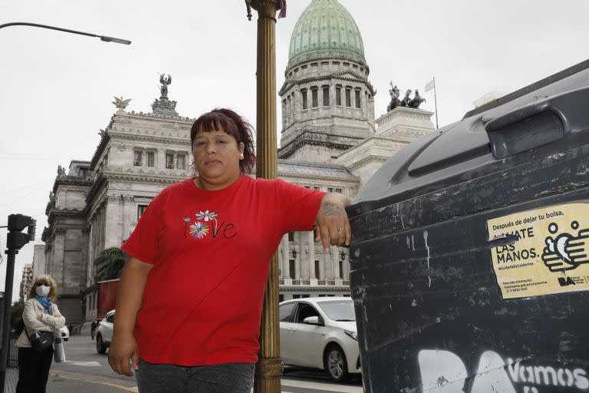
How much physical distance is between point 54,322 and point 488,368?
670 centimetres

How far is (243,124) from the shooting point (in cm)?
301

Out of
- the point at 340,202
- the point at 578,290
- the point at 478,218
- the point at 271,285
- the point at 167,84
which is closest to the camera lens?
the point at 578,290

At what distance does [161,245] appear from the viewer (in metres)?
2.64

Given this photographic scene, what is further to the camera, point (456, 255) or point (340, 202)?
point (340, 202)

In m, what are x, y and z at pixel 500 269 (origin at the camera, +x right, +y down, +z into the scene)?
(0.71, 0.25, 2.01)

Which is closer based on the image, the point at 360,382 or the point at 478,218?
the point at 478,218

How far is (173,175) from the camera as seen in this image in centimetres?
5219

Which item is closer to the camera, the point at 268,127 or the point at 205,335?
the point at 205,335

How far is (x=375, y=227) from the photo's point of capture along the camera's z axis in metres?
2.54

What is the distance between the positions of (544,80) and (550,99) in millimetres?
883

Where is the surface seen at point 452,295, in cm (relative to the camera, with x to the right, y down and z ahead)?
(58, 37, 215)

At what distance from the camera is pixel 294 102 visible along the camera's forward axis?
258 feet

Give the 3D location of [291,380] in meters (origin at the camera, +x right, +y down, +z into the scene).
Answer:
(-0.05, 3.16, 10.04)

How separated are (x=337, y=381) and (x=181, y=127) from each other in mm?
46229

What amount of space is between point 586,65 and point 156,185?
51.4m

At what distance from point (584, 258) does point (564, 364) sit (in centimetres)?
34

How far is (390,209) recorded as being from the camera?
8.15 ft

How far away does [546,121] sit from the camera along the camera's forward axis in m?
2.04

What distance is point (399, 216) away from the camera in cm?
243

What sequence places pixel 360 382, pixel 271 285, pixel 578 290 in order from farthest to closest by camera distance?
pixel 360 382 > pixel 271 285 > pixel 578 290

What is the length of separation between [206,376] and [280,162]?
56101 mm

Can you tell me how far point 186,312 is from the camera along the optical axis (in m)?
2.48
